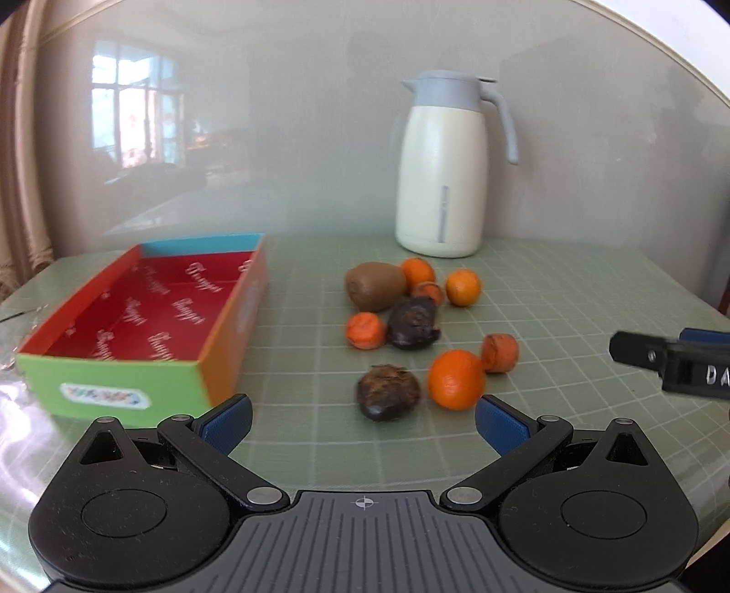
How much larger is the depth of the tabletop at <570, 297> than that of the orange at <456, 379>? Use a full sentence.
The difference in camera distance, the tabletop at <570, 297> minus the orange at <456, 379>, is 17.1 centimetres.
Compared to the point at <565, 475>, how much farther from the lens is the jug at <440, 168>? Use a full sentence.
From the viewpoint, the jug at <440, 168> is farther than the point at <565, 475> by approximately 35.1 centimetres.
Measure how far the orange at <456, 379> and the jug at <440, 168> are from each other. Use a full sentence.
Going straight from the orange at <456, 379> to the jug at <440, 168> covers 31.3 centimetres.
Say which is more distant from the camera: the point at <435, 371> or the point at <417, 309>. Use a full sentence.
Checking the point at <435, 371> against the point at <417, 309>, the farther from the camera turns out to be the point at <417, 309>.
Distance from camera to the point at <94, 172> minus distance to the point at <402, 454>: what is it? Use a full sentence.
The additional distance from the camera to the point at <94, 172>, beyond the point at <402, 454>, is 28.7 centimetres.
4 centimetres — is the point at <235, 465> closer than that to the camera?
nope
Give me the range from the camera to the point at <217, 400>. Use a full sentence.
From where the picture was taken, the point at <217, 400> is about 18.8 centimetres away.
